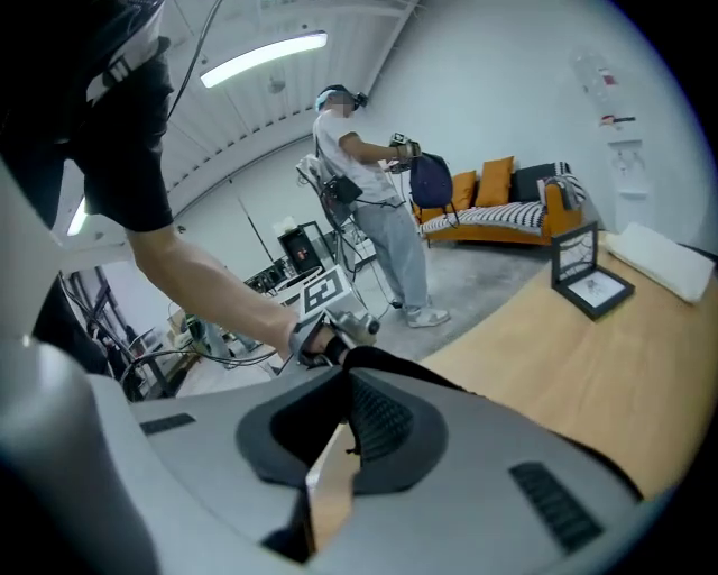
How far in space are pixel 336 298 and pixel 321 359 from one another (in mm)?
65

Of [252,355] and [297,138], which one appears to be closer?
[252,355]

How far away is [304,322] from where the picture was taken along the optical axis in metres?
0.17

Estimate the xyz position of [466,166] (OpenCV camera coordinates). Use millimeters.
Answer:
(1337, -1383, 1504)

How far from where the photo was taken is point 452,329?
2.783 ft

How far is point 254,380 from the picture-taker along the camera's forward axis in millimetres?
1303

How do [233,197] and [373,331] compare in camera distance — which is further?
[233,197]

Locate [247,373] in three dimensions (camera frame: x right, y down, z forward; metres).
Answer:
(-1.045, 0.884, 1.446)

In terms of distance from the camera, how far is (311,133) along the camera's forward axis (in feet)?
7.39

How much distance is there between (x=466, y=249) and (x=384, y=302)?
3.570ft

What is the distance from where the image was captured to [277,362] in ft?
4.70

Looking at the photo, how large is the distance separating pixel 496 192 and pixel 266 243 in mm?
3145

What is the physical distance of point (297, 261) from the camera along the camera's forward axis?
2.39 metres

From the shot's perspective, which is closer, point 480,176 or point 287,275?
point 480,176

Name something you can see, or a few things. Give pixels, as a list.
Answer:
- orange sofa [504,213]
- table [561,348]
- tan strip [325,493]
- person [376,213]

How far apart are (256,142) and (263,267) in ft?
6.85

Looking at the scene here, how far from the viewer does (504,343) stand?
8.50 inches

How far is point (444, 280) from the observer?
4.373 ft
